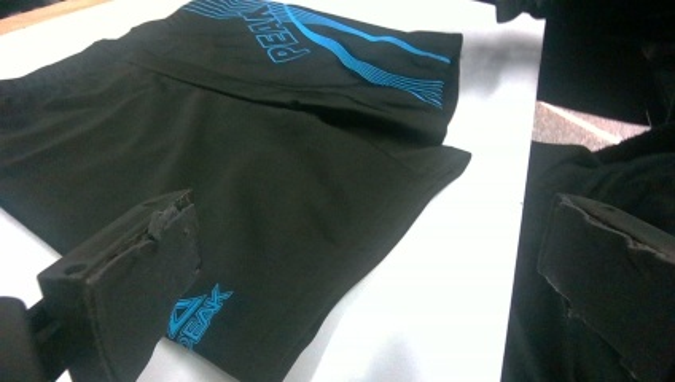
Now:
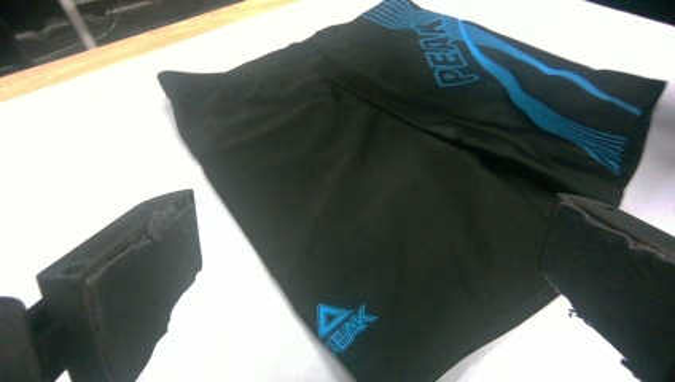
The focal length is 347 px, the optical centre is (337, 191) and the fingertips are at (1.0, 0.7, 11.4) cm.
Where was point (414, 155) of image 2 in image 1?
[255, 126]
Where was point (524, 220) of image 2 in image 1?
[372, 163]
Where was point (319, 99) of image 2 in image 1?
[141, 92]
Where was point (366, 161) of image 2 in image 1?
[205, 143]
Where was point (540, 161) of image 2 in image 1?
[374, 107]
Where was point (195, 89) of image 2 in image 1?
out of view
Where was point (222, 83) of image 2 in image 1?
[5, 91]
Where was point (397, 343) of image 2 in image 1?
[260, 311]
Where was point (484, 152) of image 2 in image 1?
[323, 109]
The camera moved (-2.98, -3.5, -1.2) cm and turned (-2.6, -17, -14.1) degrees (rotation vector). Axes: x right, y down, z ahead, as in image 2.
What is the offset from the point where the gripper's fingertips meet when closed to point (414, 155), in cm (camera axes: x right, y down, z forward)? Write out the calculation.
In image 1: (255, 126)
Lens distortion: small
With the camera's turn undone = (255, 126) rotated by (2.6, 17, 14.1) degrees = (378, 106)
Shift in y = 106 − 155 = -49 px
Pixels from centre = 106 − 191 = -85 px
Depth = (focal length × move down − pixels from centre × move ahead) ÷ shift = (347 × (-3.5) − (-85) × (-1.2)) ÷ (-49) = (-1214.5 − 102) ÷ (-49) = -1316.5 ÷ (-49) = 26.9 cm
Right of the camera = (x − centre x) × depth ÷ focal length = (414 − 337) × 26.9 ÷ 347 = 6.0 cm
Down from the camera = (y − centre y) × depth ÷ focal length = (155 − 191) × 26.9 ÷ 347 = -2.8 cm
Offset = (right, down, depth) − fingertips = (6.0, -2.8, 26.9) − (1.0, 0.7, 11.4) = (5.0, -3.5, 15.5) cm
Between the fingers? no
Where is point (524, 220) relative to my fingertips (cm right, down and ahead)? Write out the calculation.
In image 1: (372, 163)
Lens distortion: small
With the camera's turn undone = (372, 163) rotated by (2.6, 17, 14.1) degrees = (490, 168)
Shift in y = 168 − 220 = -52 px
Pixels from centre = 168 − 191 = -23 px
Depth = (focal length × move down − pixels from centre × move ahead) ÷ shift = (347 × (-3.5) − (-23) × (-1.2)) ÷ (-52) = (-1214.5 − 27.6) ÷ (-52) = -1242.1 ÷ (-52) = 23.9 cm
Right of the camera = (x − centre x) × depth ÷ focal length = (524 − 337) × 23.9 ÷ 347 = 12.9 cm
Down from the camera = (y − centre y) × depth ÷ focal length = (220 − 191) × 23.9 ÷ 347 = 2.0 cm
Offset = (right, down, depth) − fingertips = (12.9, 2.0, 23.9) − (1.0, 0.7, 11.4) = (11.9, 1.3, 12.5) cm
Between the fingers? no
